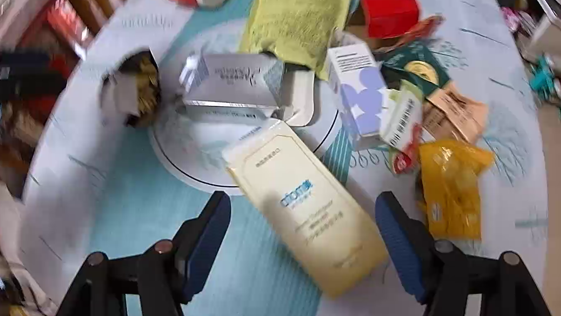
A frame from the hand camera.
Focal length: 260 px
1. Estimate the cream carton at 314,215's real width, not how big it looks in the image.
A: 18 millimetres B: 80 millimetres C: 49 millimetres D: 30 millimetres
C
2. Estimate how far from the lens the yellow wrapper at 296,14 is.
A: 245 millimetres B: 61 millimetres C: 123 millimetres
A
